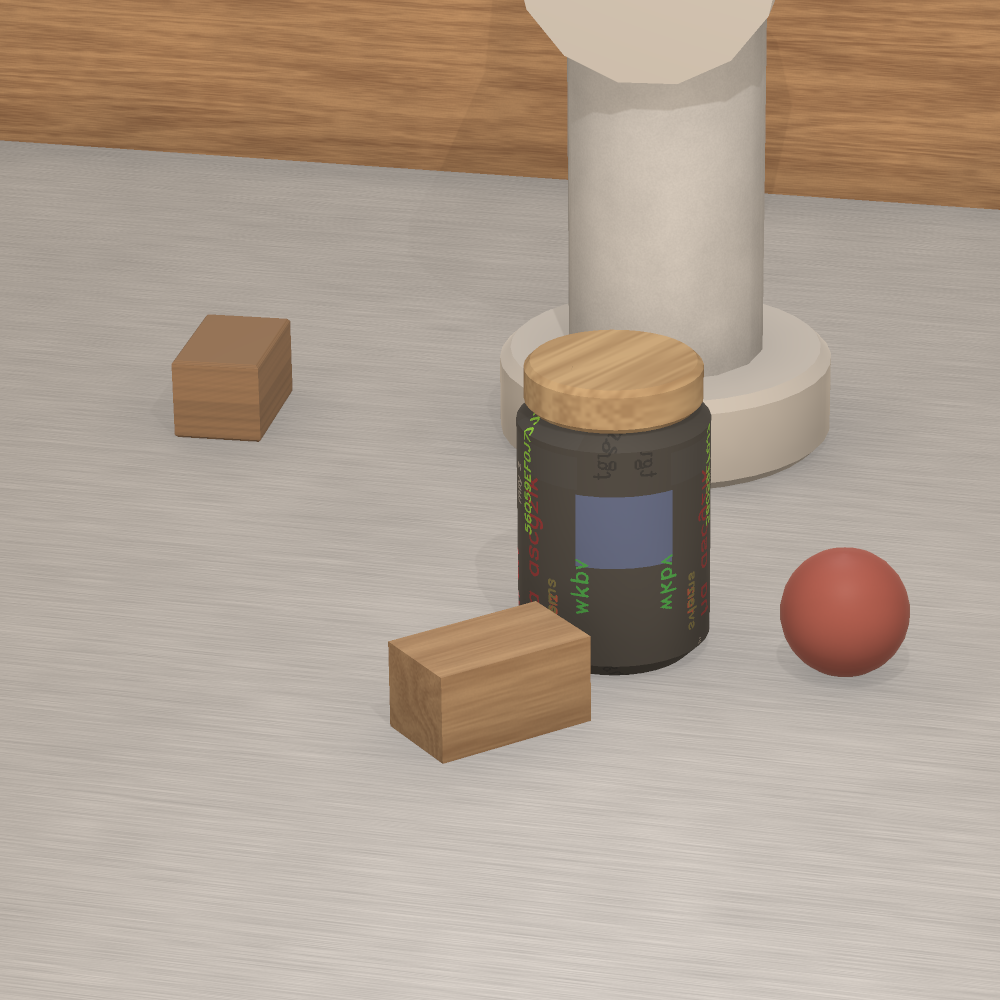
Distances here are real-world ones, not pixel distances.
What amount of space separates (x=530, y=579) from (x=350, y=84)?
1.745 feet

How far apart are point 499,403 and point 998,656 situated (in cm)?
28.7

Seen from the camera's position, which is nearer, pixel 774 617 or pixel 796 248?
pixel 774 617

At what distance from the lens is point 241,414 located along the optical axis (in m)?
1.56

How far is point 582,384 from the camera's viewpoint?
1332mm

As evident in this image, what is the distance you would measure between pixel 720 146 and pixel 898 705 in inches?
9.70

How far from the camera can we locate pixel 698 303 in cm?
150.9

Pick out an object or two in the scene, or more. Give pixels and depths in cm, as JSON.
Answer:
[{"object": "jar", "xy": [617, 494], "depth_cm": 133.6}, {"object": "ball", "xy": [845, 612], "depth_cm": 134.0}]

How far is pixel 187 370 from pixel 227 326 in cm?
4.0

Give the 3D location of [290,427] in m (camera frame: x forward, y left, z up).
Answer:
(1.574, 0.080, 0.028)

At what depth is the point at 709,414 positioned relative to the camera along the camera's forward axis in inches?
53.51

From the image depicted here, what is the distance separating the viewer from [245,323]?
158.9 cm

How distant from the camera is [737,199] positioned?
1.50m

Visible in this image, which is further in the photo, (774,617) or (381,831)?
(774,617)

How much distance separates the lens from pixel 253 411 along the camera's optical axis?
1555 millimetres

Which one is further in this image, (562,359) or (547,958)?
(562,359)

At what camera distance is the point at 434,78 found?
72.31 inches

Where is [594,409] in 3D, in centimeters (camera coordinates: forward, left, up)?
(132.8, -3.0, 2.9)
